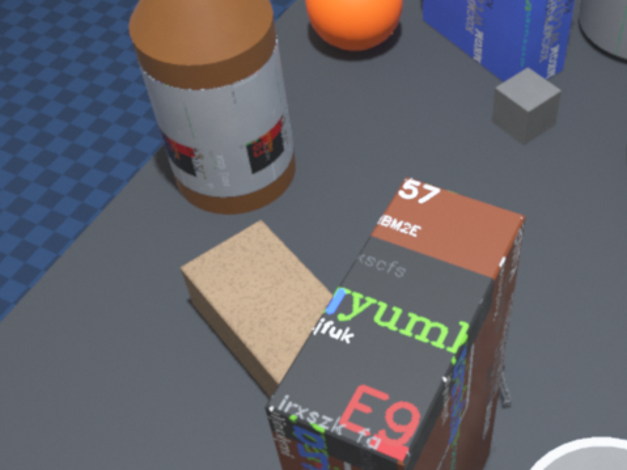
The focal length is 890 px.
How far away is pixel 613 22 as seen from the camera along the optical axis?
1.763 feet

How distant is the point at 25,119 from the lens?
1642mm

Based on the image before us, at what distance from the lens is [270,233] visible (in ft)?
1.467

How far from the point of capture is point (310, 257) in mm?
477

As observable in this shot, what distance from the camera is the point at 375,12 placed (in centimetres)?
54.4

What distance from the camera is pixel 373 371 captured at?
23.6 centimetres

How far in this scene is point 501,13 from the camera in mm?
519

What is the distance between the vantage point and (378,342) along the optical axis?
24.1 cm
